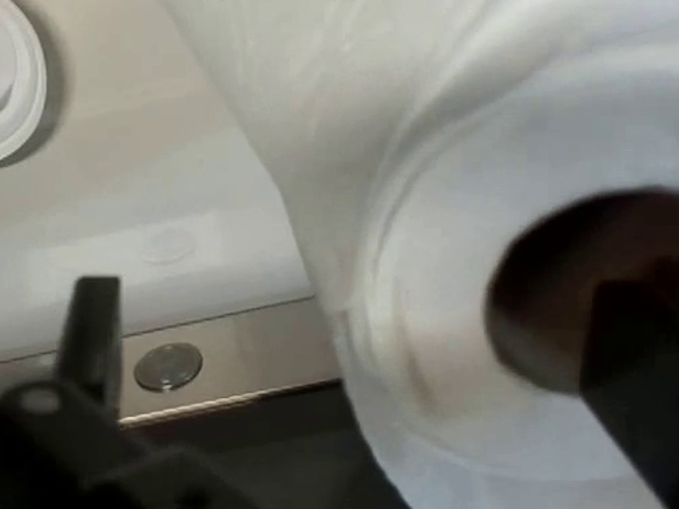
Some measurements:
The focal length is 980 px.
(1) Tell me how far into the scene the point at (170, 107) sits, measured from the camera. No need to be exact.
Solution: Somewhere near 44 cm.
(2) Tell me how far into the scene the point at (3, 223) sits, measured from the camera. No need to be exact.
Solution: Somewhere near 45 cm.
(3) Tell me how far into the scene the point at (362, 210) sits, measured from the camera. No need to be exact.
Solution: Somewhere near 16 cm.
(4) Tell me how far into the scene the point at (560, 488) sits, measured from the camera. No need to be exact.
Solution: Somewhere near 19 cm.
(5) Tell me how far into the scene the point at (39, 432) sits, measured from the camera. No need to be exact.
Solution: Somewhere near 11 cm.
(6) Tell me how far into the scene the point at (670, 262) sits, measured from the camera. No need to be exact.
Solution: Somewhere near 17 cm.
